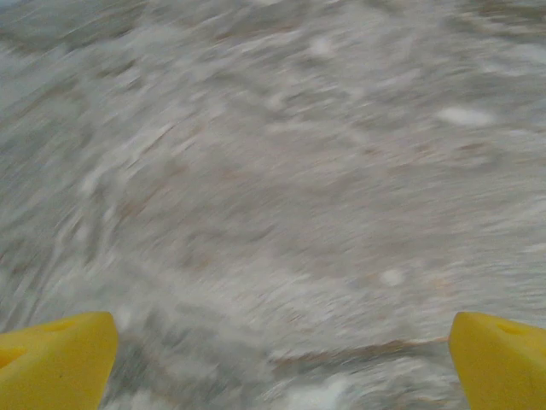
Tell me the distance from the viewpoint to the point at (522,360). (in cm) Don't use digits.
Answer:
seven centimetres
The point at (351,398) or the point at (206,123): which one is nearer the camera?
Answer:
the point at (351,398)
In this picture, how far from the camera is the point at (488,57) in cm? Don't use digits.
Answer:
twenty-two centimetres
